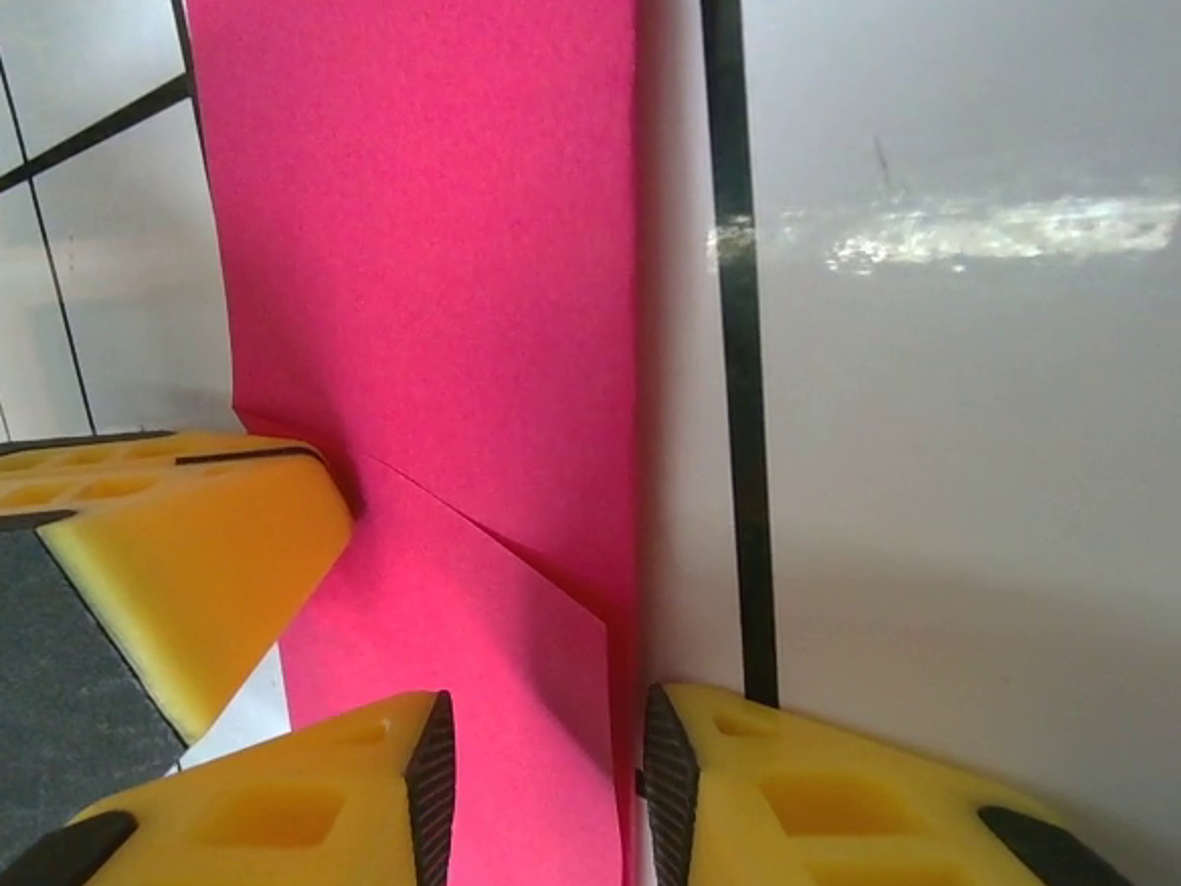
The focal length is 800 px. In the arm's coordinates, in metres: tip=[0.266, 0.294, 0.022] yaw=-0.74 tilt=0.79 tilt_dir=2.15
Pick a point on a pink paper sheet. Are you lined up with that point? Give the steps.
Pink paper sheet: at (419, 100)
Going straight down, the gripper lands at: (599, 695)
Offset right in the image ≈ -0.026 m
Offset up in the image ≈ 0.071 m
Image right, in the arm's axes = (cos(yaw), sin(yaw)) = (cos(-0.74), sin(-0.74)) = (0.738, -0.674)
Image up, in the arm's axes = (-sin(yaw), cos(yaw)) = (0.674, 0.738)
Move = offset right × image right + offset up × image up = -0.026 × (0.738, -0.674) + 0.071 × (0.674, 0.738) = (0.029, 0.070) m
Target = tip + move = (0.266, 0.294) + (0.029, 0.070) = (0.295, 0.364) m
Distance to move = √(0.029² + 0.070²) = 0.076 m
Lined up (within 0.02 m)? 0.076 ≥ 0.02, so no
